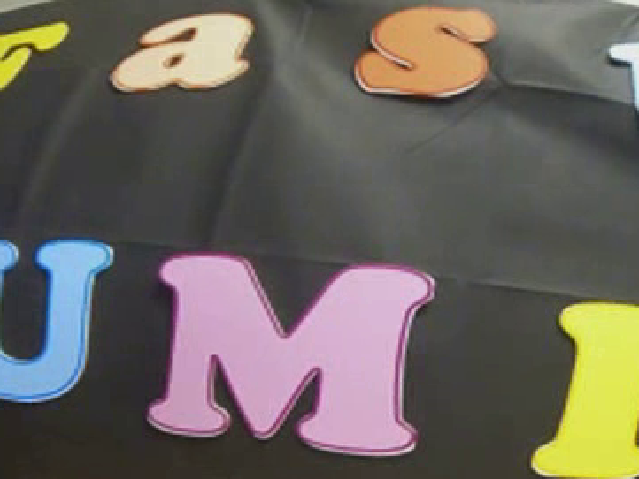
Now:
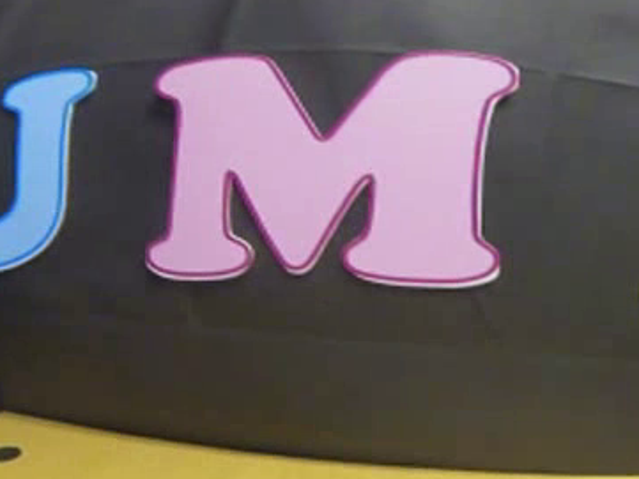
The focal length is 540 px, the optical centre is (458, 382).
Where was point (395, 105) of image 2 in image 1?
[339, 311]
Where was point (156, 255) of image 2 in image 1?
[155, 412]
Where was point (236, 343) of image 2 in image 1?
out of view
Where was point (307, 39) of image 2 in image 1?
[276, 241]
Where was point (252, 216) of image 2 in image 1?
[229, 391]
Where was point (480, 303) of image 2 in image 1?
[401, 467]
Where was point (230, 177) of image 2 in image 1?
[214, 359]
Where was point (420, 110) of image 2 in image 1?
[357, 317]
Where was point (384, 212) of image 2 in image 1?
[329, 397]
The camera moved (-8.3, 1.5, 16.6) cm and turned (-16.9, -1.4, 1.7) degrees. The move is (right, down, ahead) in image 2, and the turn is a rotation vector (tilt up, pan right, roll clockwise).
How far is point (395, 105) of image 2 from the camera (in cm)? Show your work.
Match in image 1: (339, 311)
Lens distortion: too large to triangulate
Depth ~ 45.3 cm
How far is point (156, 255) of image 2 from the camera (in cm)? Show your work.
Match in image 1: (155, 412)
Lens distortion: too large to triangulate
Depth ~ 51.5 cm
